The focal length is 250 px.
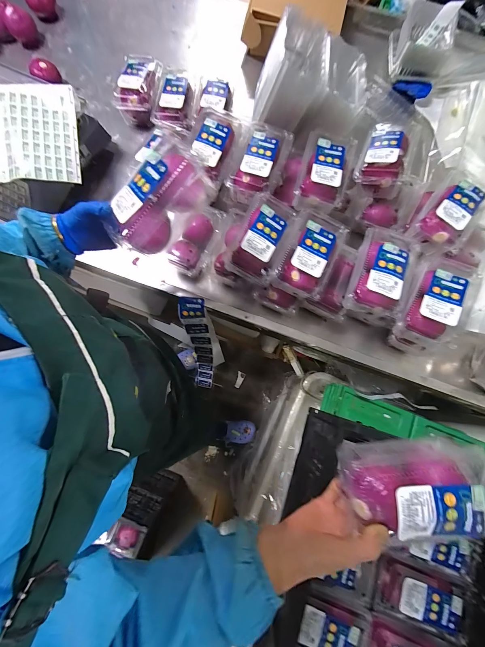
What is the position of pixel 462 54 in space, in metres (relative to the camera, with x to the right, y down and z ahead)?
(0.652, -0.797, 0.751)

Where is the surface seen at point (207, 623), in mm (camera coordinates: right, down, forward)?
(-37, 310, 262)

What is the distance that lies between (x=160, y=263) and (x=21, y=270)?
0.436 m

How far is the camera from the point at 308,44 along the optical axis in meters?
0.581

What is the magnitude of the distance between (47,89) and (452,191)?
89.0cm

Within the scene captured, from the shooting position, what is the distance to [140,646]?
0.227 m

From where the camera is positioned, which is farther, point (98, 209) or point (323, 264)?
point (323, 264)

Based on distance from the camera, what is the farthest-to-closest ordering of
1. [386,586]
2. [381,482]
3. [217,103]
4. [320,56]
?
[217,103] > [320,56] > [386,586] > [381,482]

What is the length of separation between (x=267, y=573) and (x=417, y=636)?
0.471 m

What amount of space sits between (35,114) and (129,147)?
220mm

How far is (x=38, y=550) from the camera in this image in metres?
0.150

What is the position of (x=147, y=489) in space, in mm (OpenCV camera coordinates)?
(-374, 657, 1001)

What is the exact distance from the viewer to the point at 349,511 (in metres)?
0.356

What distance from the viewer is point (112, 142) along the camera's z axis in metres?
0.708

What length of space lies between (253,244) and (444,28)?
0.858m

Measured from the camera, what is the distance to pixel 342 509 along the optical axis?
0.359 meters

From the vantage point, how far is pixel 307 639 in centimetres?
47.0

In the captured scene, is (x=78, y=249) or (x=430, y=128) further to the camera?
(x=430, y=128)

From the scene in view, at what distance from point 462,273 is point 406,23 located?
81.5 centimetres

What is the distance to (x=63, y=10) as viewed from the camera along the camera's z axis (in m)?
0.793

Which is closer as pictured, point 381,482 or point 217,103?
point 381,482

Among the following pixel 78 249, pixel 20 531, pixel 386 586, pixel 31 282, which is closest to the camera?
pixel 20 531

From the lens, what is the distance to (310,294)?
0.485 m
